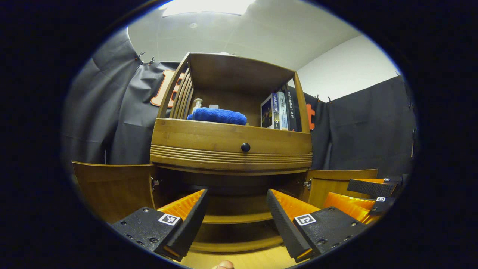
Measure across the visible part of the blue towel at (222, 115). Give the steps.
Actual size ≈ 17.4 cm
Edge pixels: (193, 113), (246, 118)
Size in pixels = √((246 − 193)² + (118 − 113)²) = 53 px
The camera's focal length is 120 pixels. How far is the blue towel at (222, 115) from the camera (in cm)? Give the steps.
Distance = focal length × actual size ÷ size in pixels = 120 × 17.4 ÷ 53 = 39.4 cm
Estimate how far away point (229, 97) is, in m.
0.76
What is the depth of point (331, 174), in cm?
25.8
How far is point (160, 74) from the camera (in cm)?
63.6
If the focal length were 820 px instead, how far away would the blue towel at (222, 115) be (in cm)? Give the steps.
Distance = focal length × actual size ÷ size in pixels = 820 × 17.4 ÷ 53 = 269.2 cm
